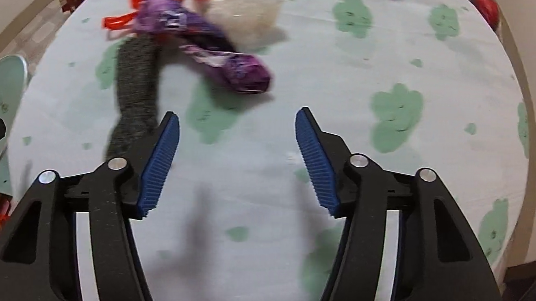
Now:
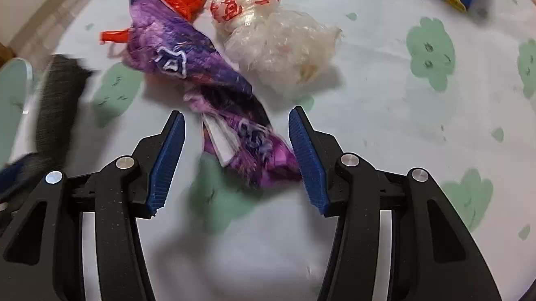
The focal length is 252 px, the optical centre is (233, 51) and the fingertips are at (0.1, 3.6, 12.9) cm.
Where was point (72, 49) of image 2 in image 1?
[71, 37]
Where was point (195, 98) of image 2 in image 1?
[188, 47]
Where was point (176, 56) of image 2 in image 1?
[178, 16]
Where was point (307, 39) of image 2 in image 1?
[261, 5]
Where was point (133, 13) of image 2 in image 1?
out of view
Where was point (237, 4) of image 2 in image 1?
out of view
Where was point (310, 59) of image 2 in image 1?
[264, 17]
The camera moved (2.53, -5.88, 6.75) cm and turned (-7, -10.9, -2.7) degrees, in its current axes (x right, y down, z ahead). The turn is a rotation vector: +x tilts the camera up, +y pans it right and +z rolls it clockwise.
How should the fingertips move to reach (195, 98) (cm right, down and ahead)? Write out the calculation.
Match in image 1: (188, 47)
Lens distortion: small
Corrected for the turn = (188, 47) rotated by (7, 10.9, 2.7) degrees = (237, 15)
Shift in y = 15 - 98 = -83 px
Pixels from centre = 15 - 51 = -36 px
Depth = (focal length * move down - pixels from centre * move ahead) / shift = (252 * (-5.88) - (-36) * 6.75) / (-83) = (-1481.76 - (-243)) / (-83) = -1238.76 / (-83) = 14.9 cm
Right of the camera = (x - centre x) * depth / focal length = (195 - 233) * 14.9 / 252 = -2.2 cm
Down from the camera = (y - centre y) * depth / focal length = (98 - 51) * 14.9 / 252 = 2.8 cm
From the fingertips = (right, down, depth) - fingertips = (-2.2, 2.8, 14.9) - (0.1, 3.6, 12.9) = (-2.3, -0.8, 2.0) cm
If I closed now, would that point be between the fingertips? no
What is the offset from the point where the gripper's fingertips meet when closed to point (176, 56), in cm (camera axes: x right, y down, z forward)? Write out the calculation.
Match in image 1: (178, 16)
Lens distortion: small
Corrected for the turn = (178, 16) rotated by (7, 10.9, 2.7) degrees = (229, -16)
Shift in y = -16 - 56 = -72 px
Pixels from centre = -16 - 51 = -67 px
Depth = (focal length * move down - pixels from centre * move ahead) / shift = (252 * (-5.88) - (-67) * 6.75) / (-72) = (-1481.76 - (-452.25)) / (-72) = -1029.51 / (-72) = 14.3 cm
Right of the camera = (x - centre x) * depth / focal length = (176 - 233) * 14.3 / 252 = -3.2 cm
Down from the camera = (y - centre y) * depth / focal length = (56 - 51) * 14.3 / 252 = 0.3 cm
From the fingertips = (right, down, depth) - fingertips = (-3.2, 0.3, 14.3) - (0.1, 3.6, 12.9) = (-3.3, -3.3, 1.4) cm
If I closed now, would that point be between the fingertips? no
